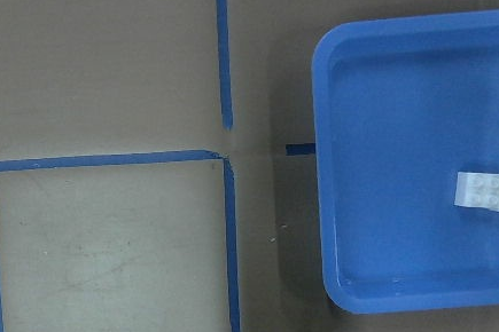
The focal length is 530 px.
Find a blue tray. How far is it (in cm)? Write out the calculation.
Position in the image: (423, 99)
Endpoints: (426, 16), (441, 307)
Size in the image = √((441 − 426)² + (307 − 16)²) = 291 px
Physical size ≈ 26.6 cm
Depth = focal length × physical size ÷ size in the image = 530 × 26.6 ÷ 291 = 48.4 cm
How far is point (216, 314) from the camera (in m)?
0.535
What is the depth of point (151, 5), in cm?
50.3
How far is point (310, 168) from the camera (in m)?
0.516
